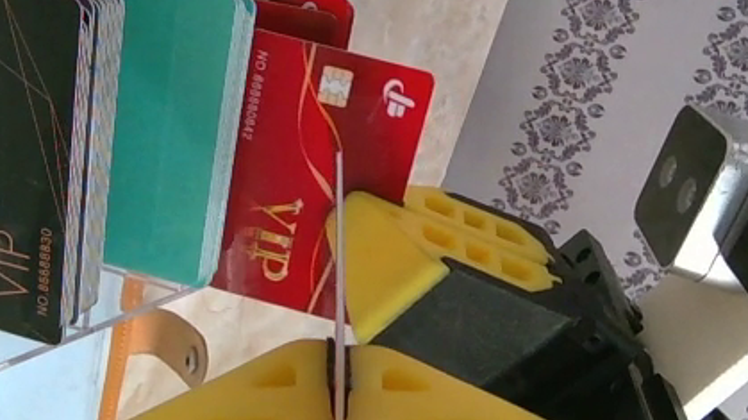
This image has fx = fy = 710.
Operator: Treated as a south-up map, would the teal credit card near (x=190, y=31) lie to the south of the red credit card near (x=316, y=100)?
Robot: yes
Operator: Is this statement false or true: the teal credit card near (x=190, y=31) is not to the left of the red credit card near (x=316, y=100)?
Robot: false
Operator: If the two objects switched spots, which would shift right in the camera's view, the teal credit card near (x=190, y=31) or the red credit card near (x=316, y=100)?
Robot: the teal credit card
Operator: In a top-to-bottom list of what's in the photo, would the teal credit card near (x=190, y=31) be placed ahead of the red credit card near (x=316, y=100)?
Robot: yes
